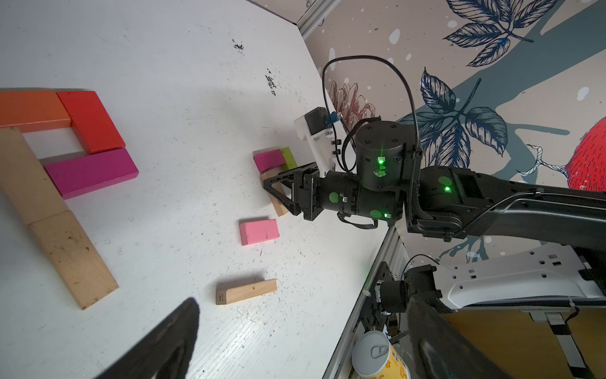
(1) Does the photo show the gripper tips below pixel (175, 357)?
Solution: no
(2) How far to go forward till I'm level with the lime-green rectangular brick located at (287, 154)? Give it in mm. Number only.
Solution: 341
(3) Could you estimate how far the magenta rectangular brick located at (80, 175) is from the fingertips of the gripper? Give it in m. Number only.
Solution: 0.23
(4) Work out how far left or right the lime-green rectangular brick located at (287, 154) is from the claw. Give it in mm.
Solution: 28 left
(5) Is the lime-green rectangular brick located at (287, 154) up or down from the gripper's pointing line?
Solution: down
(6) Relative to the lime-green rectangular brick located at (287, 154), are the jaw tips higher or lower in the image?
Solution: lower
